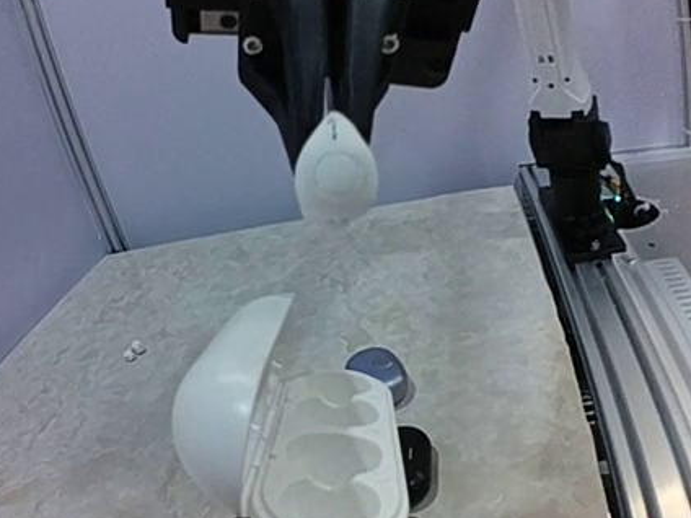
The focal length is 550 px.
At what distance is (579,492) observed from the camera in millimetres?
313

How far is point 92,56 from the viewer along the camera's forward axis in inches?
33.05

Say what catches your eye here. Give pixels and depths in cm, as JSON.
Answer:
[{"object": "white teardrop-shaped earbud", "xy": [334, 168], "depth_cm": 10.1}, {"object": "white oval plastic charging case", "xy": [312, 481], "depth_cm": 7.9}]

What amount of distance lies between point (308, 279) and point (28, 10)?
2.282 ft

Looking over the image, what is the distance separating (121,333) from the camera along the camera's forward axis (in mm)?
656

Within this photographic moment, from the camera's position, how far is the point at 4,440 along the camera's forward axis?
1.621 feet

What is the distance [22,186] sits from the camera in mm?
772

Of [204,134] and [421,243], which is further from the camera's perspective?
[204,134]

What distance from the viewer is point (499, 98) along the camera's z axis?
2.553 feet

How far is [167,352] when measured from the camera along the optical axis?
59.0 centimetres

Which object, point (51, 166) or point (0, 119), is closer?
point (0, 119)

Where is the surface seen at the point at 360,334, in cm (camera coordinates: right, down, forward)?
(1.5, 7.4, 53.7)

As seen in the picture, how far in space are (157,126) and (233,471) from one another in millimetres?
899

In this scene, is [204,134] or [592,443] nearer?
[592,443]

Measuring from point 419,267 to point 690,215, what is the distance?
13.16 inches

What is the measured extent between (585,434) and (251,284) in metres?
0.45

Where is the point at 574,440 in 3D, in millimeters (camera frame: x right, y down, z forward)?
(161, 126, 352)

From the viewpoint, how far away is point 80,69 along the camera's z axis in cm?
85.5
